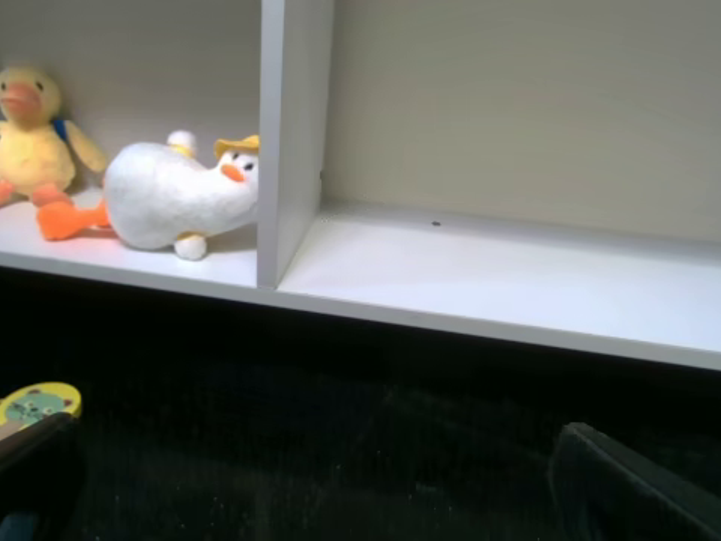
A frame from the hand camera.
<question>Tell me the distance from the camera to the surface at (x=657, y=241).</question>
<answer>Roughly 46.7 centimetres.</answer>
<question>What's the extra depth of the surface at (x=491, y=208) beyond the surface at (x=621, y=355)?</question>
<answer>Roughly 16.9 centimetres.</answer>
<question>From the camera, how far is the surface at (x=117, y=39)?</question>
<answer>Roughly 41.7 centimetres.</answer>
<question>So how far away from us is the surface at (x=702, y=349) in this picture?</question>
<answer>Roughly 30.8 centimetres.</answer>
<question>In terms of depth, which comes first from the camera: the surface at (x=238, y=426) or the surface at (x=137, y=477)?</question>
<answer>The surface at (x=137, y=477).</answer>
<question>Between the surface at (x=117, y=39) and the surface at (x=657, y=241), how far is it?</question>
<answer>Roughly 51.5 centimetres.</answer>
